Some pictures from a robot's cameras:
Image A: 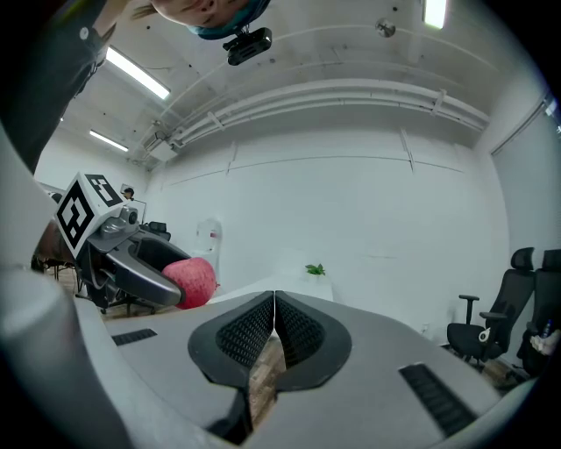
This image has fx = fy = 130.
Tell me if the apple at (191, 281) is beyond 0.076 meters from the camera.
yes

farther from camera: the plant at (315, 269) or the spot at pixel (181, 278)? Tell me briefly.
The plant at (315, 269) sits farther back.

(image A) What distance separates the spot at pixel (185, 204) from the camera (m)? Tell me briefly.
It's about 2.2 meters away.

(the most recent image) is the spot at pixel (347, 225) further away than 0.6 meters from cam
yes

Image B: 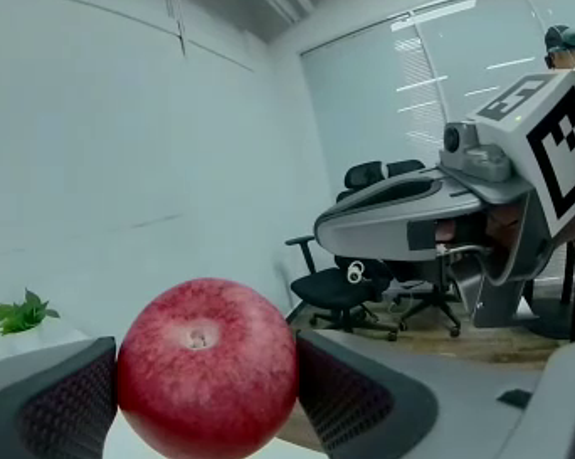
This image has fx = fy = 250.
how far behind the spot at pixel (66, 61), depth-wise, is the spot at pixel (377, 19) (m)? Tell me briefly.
The spot at pixel (377, 19) is 1.3 meters farther back.

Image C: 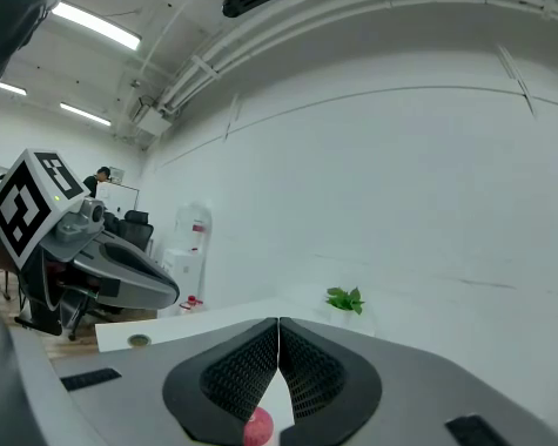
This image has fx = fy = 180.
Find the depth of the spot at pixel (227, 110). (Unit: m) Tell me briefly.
Estimated at 1.9 meters.

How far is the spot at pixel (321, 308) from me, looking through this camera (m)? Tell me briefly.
0.9 meters.

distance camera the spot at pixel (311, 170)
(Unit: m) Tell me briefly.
It's roughly 1.1 meters from the lens.

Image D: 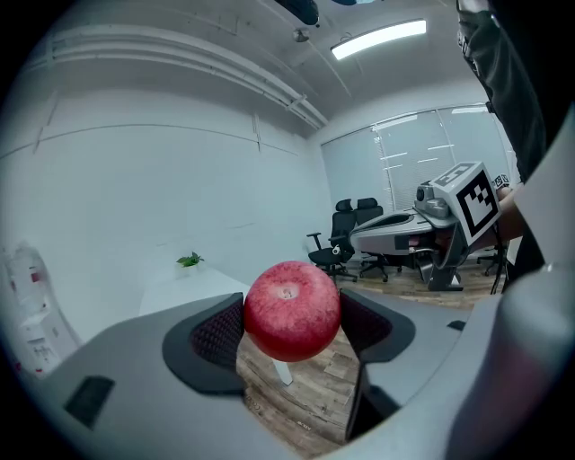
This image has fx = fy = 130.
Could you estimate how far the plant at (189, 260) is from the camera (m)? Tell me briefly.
Maybe 0.9 meters.

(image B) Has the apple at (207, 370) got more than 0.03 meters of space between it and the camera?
yes

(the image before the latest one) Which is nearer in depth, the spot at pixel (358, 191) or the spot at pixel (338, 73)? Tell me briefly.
Looks like the spot at pixel (358, 191).

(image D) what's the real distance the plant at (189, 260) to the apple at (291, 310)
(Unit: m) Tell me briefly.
The distance is about 1.2 meters.

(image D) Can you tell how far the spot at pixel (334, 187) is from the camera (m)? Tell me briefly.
Looks like 2.5 meters.

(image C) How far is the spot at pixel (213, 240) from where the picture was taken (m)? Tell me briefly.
Somewhere near 1.5 meters.

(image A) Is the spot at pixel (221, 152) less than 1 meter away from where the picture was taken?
no

